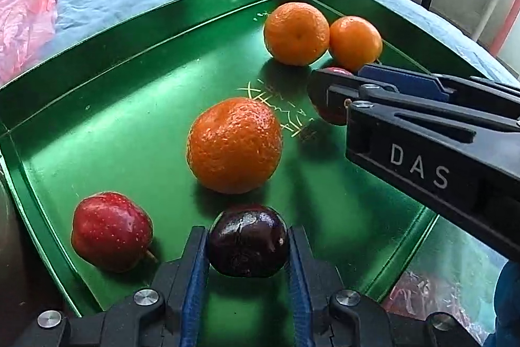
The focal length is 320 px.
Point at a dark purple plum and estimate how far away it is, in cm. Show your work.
Pixel: (248, 243)
Edge pixels: (207, 241), (287, 241)
Apparent span = 287 − 207 = 80 px
Real span ≈ 2.8 cm
Distance = focal length × real span ÷ apparent span = 320 × 2.8 ÷ 80 = 11.2 cm
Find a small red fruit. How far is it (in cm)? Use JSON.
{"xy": [111, 230], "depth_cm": 11.8}
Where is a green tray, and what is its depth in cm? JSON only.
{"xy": [116, 93], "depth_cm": 19.8}
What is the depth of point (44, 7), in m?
0.254
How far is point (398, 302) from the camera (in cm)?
11.9
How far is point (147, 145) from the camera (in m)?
0.177
